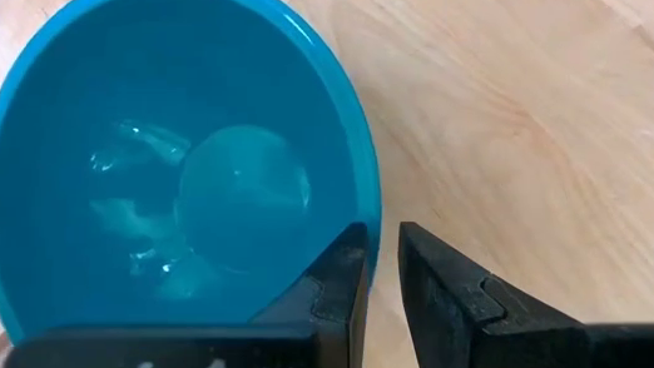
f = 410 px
In the comparison between the teal bowl at pixel (x=172, y=147) and point (x=174, y=61), the closer to the camera is point (x=174, y=61).
In the comparison between point (x=234, y=270) and point (x=563, y=247), the closer to the camera is point (x=563, y=247).
From the lens, point (x=534, y=18) is about 14.8 cm away.
The camera is separated from point (x=315, y=217) by 16.8 cm.
From the viewpoint of this photo, point (x=266, y=117) is 16.9 cm away.
Along the camera's viewing axis, point (x=312, y=197) is 16.9 cm out.
